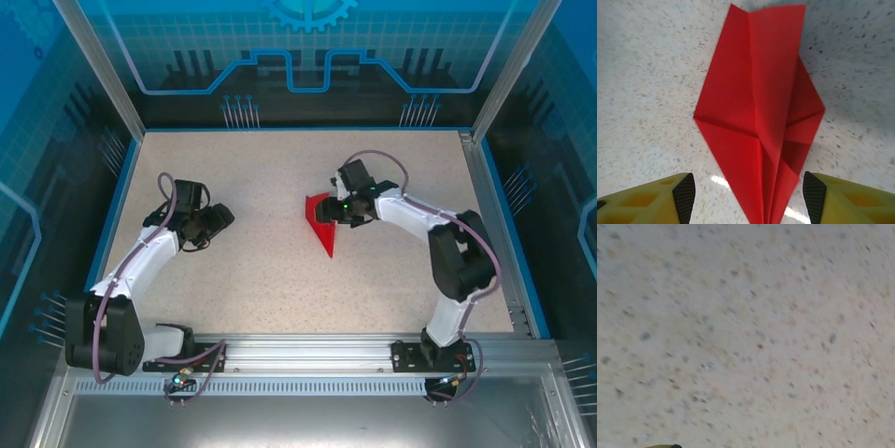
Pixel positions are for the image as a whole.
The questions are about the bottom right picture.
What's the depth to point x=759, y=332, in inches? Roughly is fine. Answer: 8 inches
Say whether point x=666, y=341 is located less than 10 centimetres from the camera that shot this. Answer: no
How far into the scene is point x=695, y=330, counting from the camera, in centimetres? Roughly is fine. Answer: 19 centimetres
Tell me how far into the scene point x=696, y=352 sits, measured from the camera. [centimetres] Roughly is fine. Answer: 19 centimetres
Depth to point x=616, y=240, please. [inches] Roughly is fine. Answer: 7 inches
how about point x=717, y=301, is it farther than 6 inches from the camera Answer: yes
